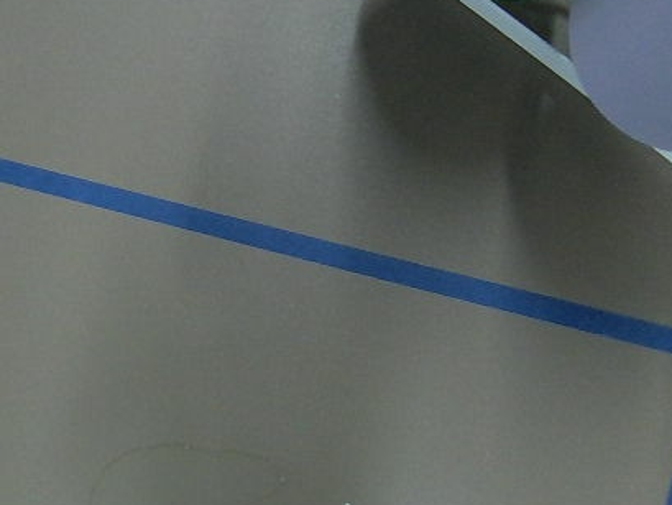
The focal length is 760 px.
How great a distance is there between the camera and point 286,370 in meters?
0.31

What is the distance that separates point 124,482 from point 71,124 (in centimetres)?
15.5

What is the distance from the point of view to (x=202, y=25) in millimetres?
323

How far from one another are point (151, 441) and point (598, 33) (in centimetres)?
22.5

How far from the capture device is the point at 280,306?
31.4cm

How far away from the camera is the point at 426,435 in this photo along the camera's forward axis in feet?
1.01

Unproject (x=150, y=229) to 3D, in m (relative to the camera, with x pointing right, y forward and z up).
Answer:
(-0.079, 0.317, 0.010)

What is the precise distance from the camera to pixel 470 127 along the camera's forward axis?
318mm

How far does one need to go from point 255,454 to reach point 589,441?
133 mm

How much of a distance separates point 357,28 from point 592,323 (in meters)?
0.15

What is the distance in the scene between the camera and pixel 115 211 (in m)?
0.32

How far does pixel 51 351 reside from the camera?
0.31 m

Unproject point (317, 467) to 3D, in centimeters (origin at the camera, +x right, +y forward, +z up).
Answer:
(-0.7, 30.9, -8.8)

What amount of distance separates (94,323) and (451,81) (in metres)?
0.18

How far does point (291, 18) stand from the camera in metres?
0.32

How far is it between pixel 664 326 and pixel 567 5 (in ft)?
0.44

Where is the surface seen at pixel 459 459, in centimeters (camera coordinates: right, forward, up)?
(4.9, 30.9, -8.3)

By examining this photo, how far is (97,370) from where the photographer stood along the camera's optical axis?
1.026ft
